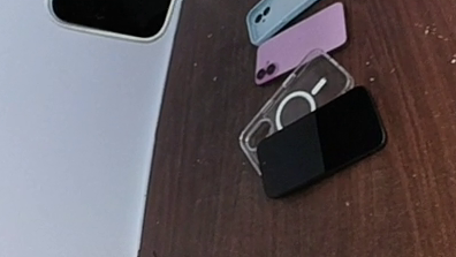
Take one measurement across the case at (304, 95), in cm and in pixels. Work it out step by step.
Real size ≈ 15.9 cm
Endpoints: (244, 154), (338, 63)
Size in the image = √((338 - 244)² + (154 - 63)²) = 131 px
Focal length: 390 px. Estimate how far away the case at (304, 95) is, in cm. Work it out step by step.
Depth = focal length · real size / size in the image = 390 · 15.9 / 131 = 47.3 cm
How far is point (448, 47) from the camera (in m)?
0.342
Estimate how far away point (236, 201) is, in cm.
45.6
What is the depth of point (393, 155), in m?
0.337
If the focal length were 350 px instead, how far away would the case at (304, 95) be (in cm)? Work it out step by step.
Depth = focal length · real size / size in the image = 350 · 15.9 / 131 = 42.5 cm
